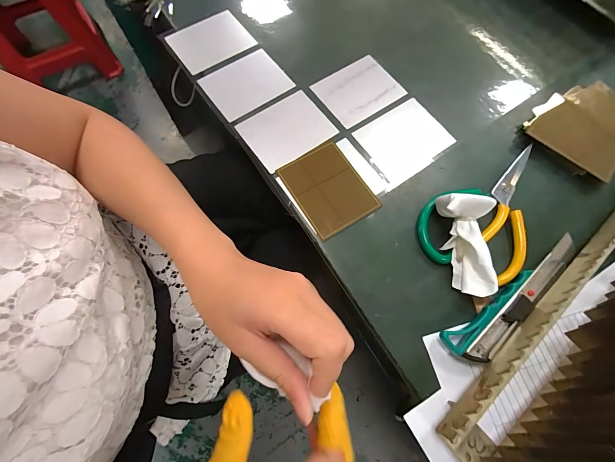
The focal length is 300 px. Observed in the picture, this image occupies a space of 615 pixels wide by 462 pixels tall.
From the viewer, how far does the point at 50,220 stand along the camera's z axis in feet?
0.666

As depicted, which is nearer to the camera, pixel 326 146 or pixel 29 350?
pixel 29 350

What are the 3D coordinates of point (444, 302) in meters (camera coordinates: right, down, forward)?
(0.135, 0.070, 0.293)

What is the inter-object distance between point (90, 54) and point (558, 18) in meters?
1.572

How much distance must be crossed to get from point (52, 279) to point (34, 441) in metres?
0.092

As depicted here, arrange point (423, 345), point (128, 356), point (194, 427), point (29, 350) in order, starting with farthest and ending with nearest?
point (194, 427) > point (423, 345) > point (128, 356) > point (29, 350)

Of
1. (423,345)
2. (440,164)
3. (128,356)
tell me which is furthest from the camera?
(440,164)

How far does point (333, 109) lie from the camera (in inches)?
14.44

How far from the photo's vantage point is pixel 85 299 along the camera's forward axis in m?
0.207

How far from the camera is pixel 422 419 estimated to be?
0.261 metres

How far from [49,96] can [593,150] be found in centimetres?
55.6

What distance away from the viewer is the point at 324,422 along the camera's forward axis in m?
0.192

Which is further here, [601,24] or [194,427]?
[194,427]

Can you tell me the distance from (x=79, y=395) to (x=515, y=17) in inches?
26.19

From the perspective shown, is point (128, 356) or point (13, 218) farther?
point (128, 356)

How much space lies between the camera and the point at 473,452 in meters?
0.238

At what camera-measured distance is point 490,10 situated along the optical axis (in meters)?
0.445

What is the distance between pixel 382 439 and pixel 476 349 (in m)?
0.800

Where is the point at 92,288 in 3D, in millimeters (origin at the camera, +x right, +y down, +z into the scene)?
(-156, 42, 217)

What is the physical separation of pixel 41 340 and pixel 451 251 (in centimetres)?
33.2

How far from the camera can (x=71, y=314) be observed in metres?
0.194

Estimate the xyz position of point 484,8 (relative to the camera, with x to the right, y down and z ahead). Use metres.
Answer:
(0.267, -0.335, 0.449)

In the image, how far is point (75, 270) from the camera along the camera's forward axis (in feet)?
0.697
